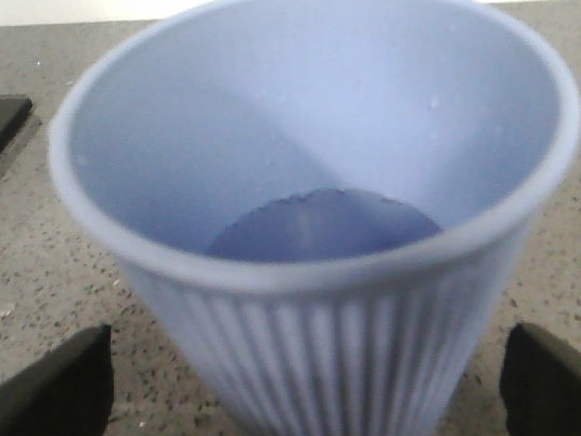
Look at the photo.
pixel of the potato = Not in view.
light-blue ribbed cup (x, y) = [311, 242]
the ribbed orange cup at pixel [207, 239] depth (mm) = Ribbed orange cup not visible.
